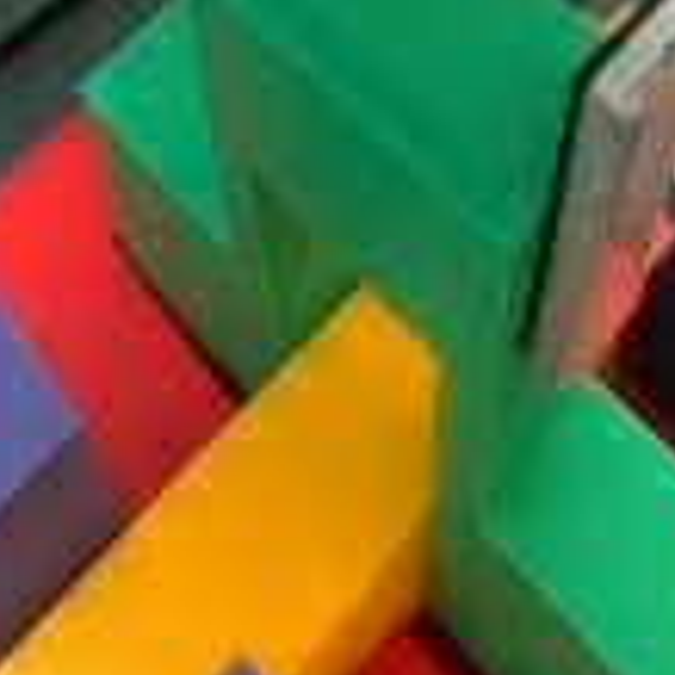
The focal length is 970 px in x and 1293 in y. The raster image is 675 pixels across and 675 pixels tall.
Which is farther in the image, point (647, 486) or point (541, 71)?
point (647, 486)

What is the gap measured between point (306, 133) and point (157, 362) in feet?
0.312

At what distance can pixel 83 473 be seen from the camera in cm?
16.5

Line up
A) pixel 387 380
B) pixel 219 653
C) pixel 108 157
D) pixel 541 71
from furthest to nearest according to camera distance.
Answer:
pixel 108 157, pixel 387 380, pixel 219 653, pixel 541 71

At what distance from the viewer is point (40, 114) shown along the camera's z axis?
0.335 metres

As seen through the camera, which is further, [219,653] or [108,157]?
[108,157]

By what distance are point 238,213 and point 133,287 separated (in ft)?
0.214

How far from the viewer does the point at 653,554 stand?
0.540 ft

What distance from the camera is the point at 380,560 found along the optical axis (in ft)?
0.575

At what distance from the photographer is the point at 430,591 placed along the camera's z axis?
0.199 m

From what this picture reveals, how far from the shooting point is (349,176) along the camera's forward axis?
141 millimetres

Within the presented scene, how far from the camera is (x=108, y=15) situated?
354 mm

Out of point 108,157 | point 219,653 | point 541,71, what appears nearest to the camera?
point 541,71

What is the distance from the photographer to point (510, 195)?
0.406 feet

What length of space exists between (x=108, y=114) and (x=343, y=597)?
96 millimetres

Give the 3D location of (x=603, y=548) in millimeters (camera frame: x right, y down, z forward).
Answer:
(46, 27, 166)

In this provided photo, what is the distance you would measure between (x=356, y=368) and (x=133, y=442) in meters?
0.058

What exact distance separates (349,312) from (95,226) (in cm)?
8.1

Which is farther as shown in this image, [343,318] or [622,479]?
[343,318]

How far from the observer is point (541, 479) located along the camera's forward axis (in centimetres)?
17.2

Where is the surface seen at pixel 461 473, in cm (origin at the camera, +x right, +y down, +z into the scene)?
(2.1, 1.7, 16.2)

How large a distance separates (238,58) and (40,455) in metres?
0.057

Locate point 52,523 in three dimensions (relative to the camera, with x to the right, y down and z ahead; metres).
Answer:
(-0.049, 0.024, 0.166)
